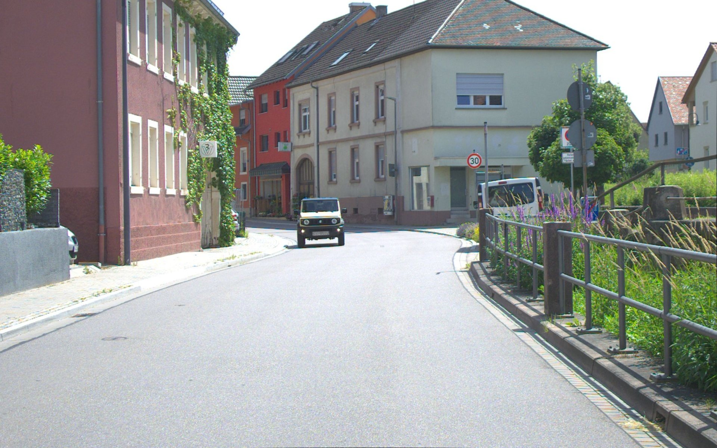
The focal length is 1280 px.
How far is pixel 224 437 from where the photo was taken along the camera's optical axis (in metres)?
8.18

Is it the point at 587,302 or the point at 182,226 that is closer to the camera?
the point at 587,302

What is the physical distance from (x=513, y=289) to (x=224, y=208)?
82.2 feet

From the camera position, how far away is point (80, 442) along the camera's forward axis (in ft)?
26.1

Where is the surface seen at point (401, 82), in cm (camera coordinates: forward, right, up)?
(6723, 238, 714)

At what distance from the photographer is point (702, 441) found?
7761 mm

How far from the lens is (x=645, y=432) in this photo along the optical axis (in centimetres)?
857

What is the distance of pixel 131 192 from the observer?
29.1 meters

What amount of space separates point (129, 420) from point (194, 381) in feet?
6.35

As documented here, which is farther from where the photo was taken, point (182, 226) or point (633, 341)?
point (182, 226)

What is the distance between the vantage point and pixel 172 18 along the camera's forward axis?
111 ft

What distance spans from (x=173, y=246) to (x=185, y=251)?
169cm

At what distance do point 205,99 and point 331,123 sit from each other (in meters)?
38.3

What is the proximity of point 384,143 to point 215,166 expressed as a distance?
3054 centimetres

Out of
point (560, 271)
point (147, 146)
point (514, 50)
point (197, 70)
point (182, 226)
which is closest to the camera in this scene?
point (560, 271)

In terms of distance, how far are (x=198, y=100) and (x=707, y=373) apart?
1171 inches

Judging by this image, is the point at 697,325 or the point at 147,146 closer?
the point at 697,325

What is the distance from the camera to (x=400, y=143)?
67.3 metres

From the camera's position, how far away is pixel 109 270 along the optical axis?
86.7ft

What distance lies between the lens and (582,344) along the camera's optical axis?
40.7ft

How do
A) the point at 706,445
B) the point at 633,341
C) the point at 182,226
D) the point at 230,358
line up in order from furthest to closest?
the point at 182,226 → the point at 230,358 → the point at 633,341 → the point at 706,445

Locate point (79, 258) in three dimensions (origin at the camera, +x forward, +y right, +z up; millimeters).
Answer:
(23921, -5171, -732)

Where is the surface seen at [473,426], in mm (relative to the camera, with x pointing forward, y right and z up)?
(8570, 787, -1376)
